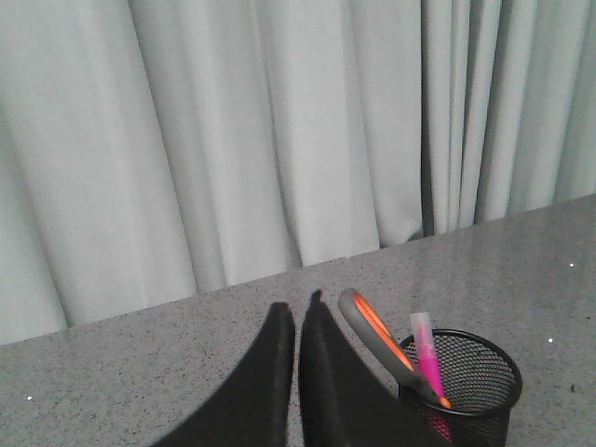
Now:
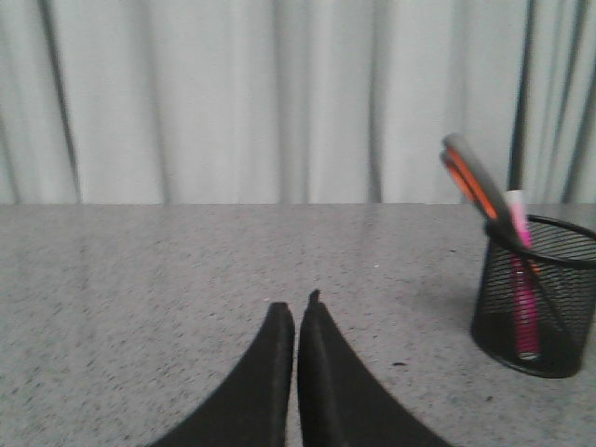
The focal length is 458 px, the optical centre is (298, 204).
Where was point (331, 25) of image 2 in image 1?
[213, 112]
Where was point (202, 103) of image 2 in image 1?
[85, 215]
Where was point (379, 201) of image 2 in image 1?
[300, 262]
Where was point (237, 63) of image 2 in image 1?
[114, 173]
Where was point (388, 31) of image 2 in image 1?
[276, 100]
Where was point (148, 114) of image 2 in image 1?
[23, 242]
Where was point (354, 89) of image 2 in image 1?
[251, 166]
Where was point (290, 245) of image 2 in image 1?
[209, 362]
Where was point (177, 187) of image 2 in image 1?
[77, 303]
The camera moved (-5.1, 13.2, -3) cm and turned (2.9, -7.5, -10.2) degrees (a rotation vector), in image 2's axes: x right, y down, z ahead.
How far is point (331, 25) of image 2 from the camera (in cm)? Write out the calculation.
In image 1: (213, 112)
Lens distortion: small
Without the rotation = (213, 112) rotated by (-2.9, 7.5, 10.2) degrees = (289, 129)
Disparity in y = 129 − 25 = 104 px
Pixels from centre = 129 − 204 = -75 px
Depth = (focal length × move down − pixels from centre × move ahead) / disparity = (458 × 13.2 − (-75) × (-3)) / 104 = (6045.6 − 225) / 104 = 5820.6 / 104 = 56.0 cm
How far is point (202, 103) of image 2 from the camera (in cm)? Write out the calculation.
In image 1: (85, 215)
Lens distortion: small
Without the rotation = (85, 215) rotated by (-2.9, 7.5, 10.2) degrees = (153, 206)
Disparity in y = 206 − 103 = 103 px
Pixels from centre = 206 − 204 = 2 px
Depth = (focal length × move down − pixels from centre × move ahead) / disparity = (458 × 13.2 − 2 × (-3)) / 103 = (6045.6 − (-6)) / 103 = 6051.6 / 103 = 58.8 cm
